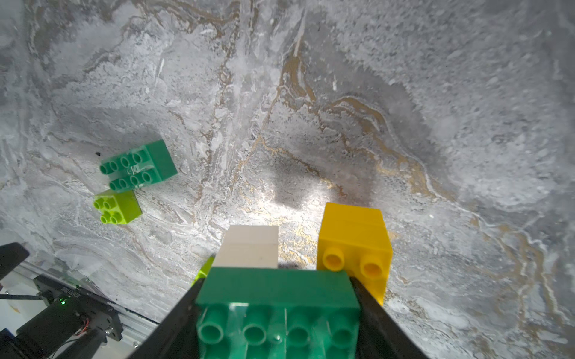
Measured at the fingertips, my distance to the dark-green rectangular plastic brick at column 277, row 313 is 23 millimeters.
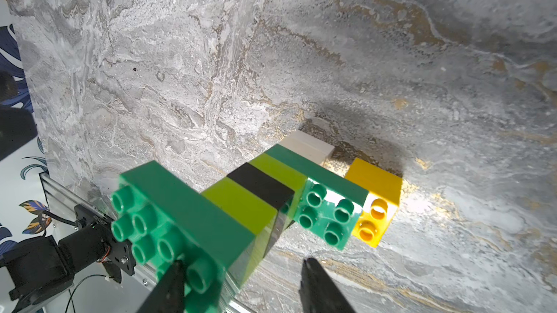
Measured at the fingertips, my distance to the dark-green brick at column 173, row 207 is 38 millimeters.
